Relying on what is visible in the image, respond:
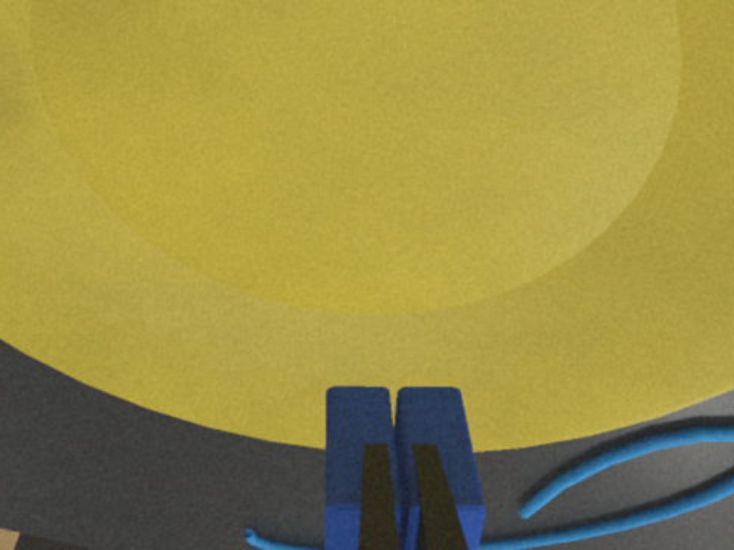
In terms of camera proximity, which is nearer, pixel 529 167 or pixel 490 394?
pixel 529 167

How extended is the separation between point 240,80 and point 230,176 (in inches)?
1.10

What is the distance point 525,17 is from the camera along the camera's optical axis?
0.131 meters

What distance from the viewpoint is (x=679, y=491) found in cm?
28.6

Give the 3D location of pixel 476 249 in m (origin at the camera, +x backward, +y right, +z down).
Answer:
(-0.180, 0.027, -0.006)

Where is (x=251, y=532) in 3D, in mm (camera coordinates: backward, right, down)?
(-369, -60, 133)

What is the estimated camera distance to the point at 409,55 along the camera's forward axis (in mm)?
139

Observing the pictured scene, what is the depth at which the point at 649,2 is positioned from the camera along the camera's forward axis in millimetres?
127

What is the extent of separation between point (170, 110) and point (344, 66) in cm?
4.0

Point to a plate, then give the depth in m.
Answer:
(350, 196), 0.169 m

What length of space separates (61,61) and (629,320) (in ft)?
0.478

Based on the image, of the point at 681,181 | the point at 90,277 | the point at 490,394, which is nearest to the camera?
the point at 681,181

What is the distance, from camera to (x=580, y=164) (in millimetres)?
157

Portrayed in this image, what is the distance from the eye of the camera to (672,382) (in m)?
0.190

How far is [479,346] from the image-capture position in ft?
0.671

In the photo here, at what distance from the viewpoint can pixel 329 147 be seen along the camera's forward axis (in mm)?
158

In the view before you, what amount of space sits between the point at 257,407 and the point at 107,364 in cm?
4.7
